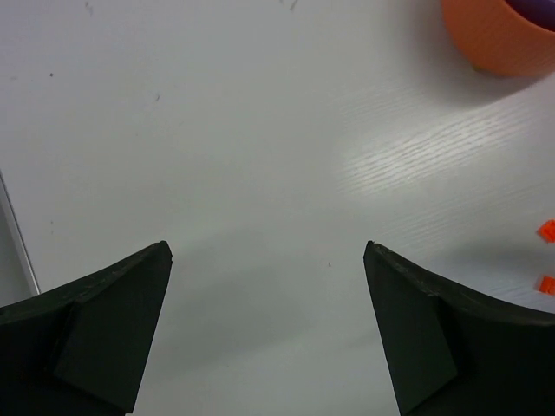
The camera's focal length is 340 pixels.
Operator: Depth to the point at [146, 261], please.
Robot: 0.125 meters, roughly.
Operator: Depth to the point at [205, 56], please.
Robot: 0.344 meters, roughly.
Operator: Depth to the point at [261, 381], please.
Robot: 0.340 meters, roughly.
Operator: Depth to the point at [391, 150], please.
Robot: 0.327 meters, roughly.
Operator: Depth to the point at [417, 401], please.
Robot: 0.094 meters, roughly.
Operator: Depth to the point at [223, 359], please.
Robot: 0.344 meters, roughly.
